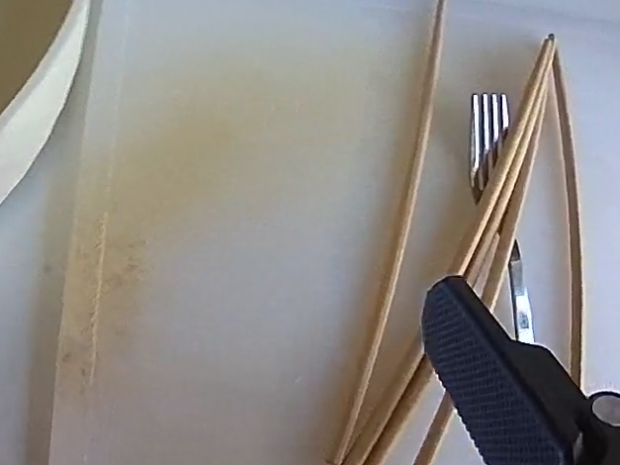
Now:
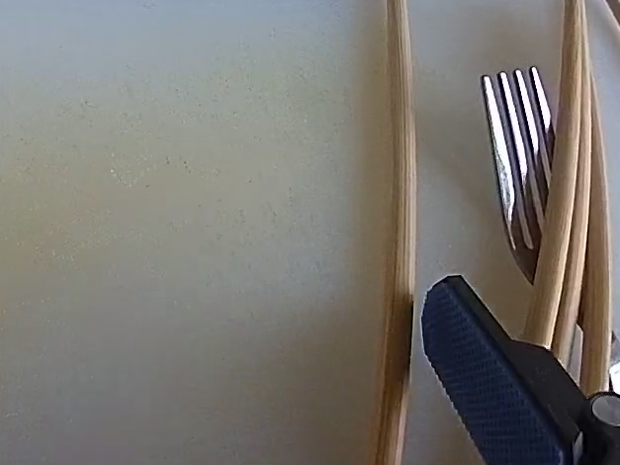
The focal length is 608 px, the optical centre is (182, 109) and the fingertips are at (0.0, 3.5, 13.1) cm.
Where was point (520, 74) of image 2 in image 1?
[495, 98]
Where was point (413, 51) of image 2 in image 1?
[440, 73]
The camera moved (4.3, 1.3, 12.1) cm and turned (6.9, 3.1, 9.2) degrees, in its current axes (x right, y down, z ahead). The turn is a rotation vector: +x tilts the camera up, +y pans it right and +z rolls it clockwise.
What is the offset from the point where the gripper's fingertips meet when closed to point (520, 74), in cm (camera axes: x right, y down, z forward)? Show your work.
Same point in image 1: (495, 98)
Lens distortion: too large to triangulate
Estimated depth ≈ 13.6 cm
Right of the camera ≈ 8.5 cm
Down from the camera ≈ -0.9 cm
Offset = (right, down, depth) - fingertips = (8.5, -0.9, 13.6) - (0.0, 3.5, 13.1) = (8.5, -4.4, 0.5) cm
Would the fingertips close on that exact spot? no
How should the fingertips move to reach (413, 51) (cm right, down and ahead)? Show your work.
Same point in image 1: (440, 73)
Lens distortion: too large to triangulate
Estimated depth ≈ 16.5 cm
Right of the camera ≈ 6.6 cm
Down from the camera ≈ -1.7 cm
Offset = (right, down, depth) - fingertips = (6.6, -1.7, 16.5) - (0.0, 3.5, 13.1) = (6.6, -5.2, 3.4) cm
Would the fingertips close on that exact spot? no
